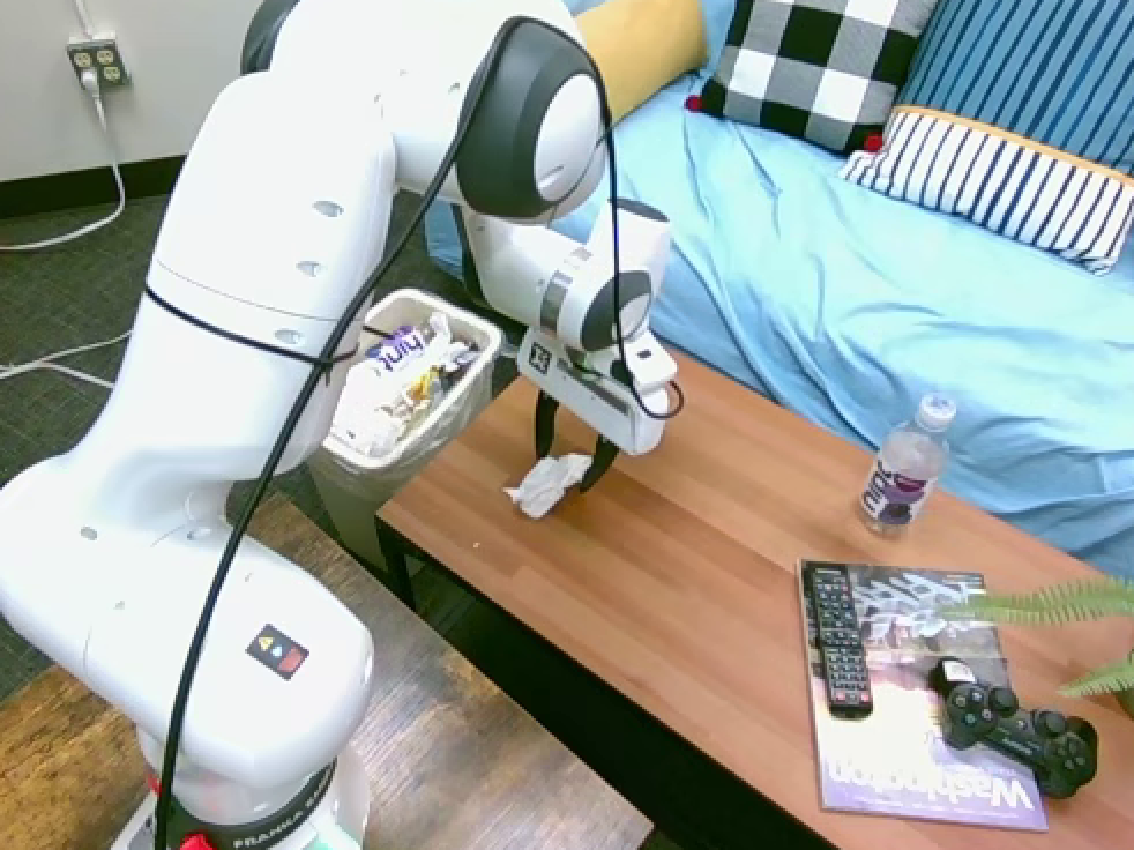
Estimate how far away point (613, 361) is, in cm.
94.7
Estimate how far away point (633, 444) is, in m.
0.971
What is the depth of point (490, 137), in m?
0.455
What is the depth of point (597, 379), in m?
0.997
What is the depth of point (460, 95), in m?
0.460
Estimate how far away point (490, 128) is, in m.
0.454
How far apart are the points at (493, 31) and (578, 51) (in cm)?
4.6
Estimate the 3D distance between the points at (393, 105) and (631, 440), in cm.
57.6
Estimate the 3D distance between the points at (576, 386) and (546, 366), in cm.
5.0
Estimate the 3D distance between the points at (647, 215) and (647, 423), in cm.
21.9
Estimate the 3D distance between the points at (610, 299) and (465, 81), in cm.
40.5
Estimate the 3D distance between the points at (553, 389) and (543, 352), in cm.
4.4
